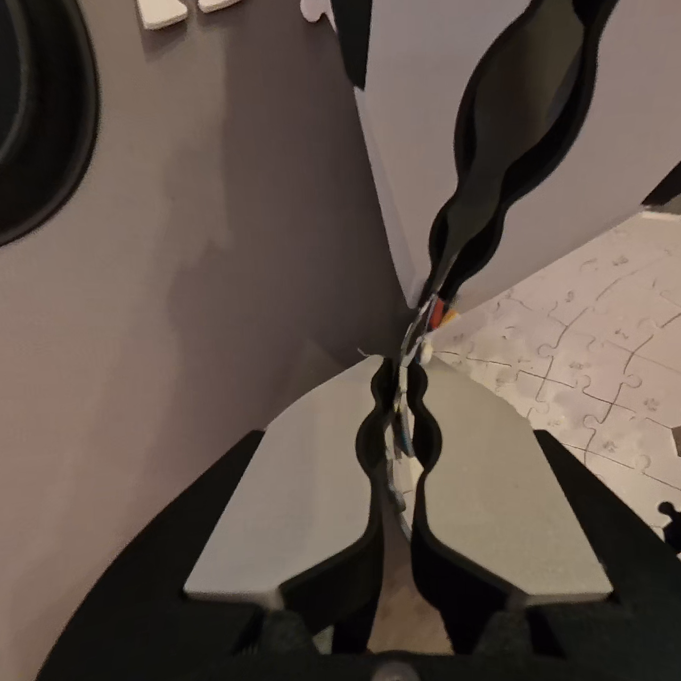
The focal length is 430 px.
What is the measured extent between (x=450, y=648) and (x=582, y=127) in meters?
0.262

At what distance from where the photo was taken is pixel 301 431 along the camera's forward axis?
0.094 meters

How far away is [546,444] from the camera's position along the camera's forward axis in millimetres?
82

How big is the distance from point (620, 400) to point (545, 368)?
32 millimetres

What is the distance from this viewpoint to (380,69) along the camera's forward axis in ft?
0.266

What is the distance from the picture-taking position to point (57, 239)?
0.125m

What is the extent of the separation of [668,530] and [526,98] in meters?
1.769

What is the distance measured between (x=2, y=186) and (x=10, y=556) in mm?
108

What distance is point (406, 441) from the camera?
0.371 ft

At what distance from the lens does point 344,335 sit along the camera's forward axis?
0.155 m

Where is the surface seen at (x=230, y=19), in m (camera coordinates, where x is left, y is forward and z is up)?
(0.026, 0.125, 0.079)

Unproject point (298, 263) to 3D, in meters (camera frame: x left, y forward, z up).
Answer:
(0.012, 0.144, 0.023)

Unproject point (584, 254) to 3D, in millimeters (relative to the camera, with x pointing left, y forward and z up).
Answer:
(-83, 139, 28)

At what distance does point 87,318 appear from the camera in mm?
132

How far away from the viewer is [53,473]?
0.139 m

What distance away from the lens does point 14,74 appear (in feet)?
0.350

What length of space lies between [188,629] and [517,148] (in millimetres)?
169

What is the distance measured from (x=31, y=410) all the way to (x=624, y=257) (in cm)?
18.6
